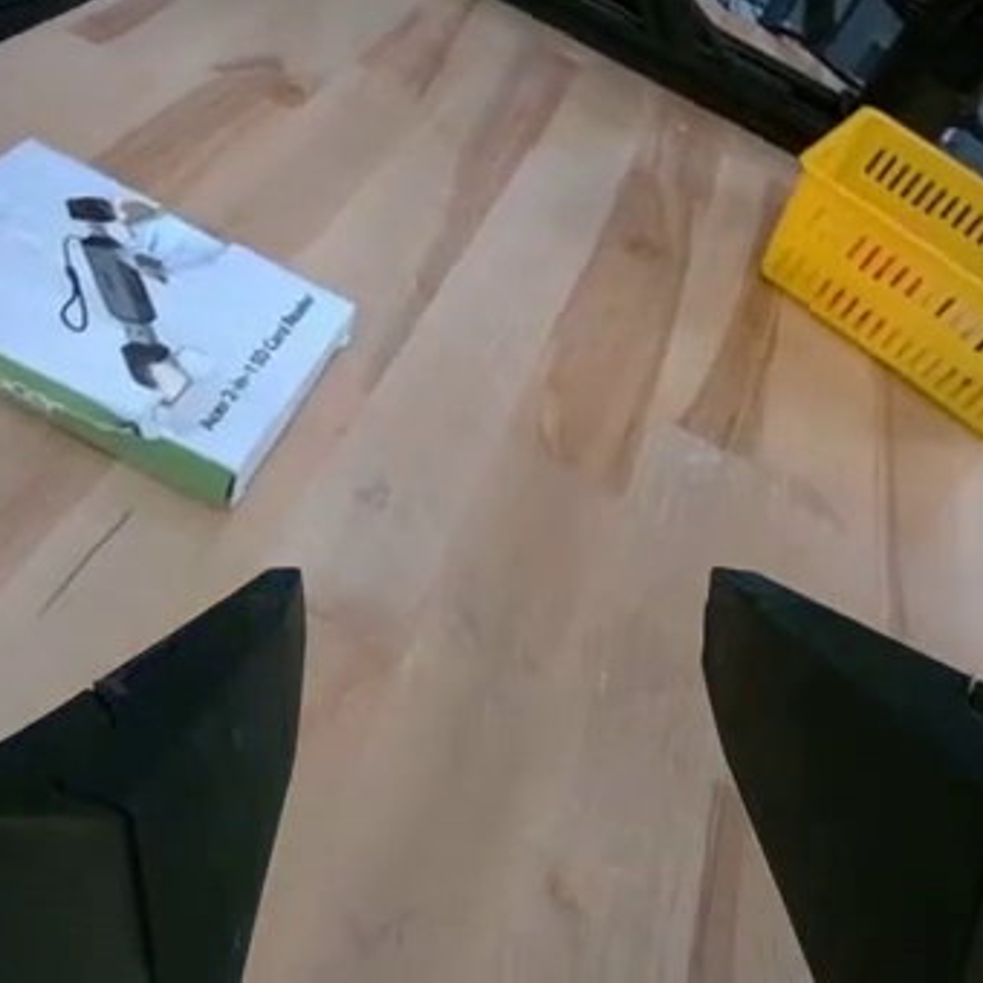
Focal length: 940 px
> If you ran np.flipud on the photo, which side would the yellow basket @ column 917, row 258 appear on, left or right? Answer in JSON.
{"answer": "right"}
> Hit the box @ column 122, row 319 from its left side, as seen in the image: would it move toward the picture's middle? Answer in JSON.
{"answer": "yes"}
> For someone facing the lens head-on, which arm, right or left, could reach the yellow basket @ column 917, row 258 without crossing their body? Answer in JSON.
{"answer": "left"}
